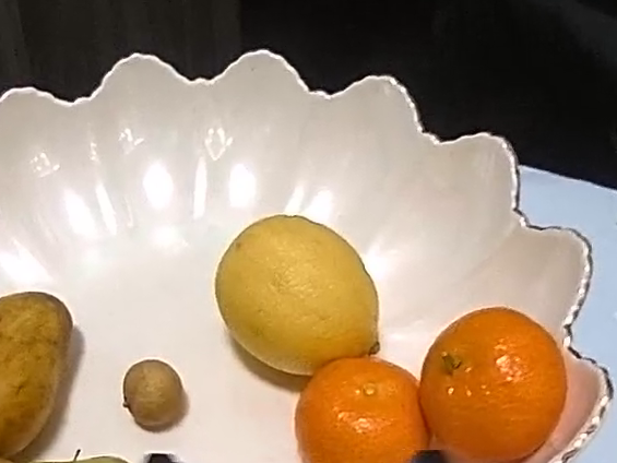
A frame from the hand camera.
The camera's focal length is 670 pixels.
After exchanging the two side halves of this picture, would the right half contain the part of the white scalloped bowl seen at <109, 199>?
yes
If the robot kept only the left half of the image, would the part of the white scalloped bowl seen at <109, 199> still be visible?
yes
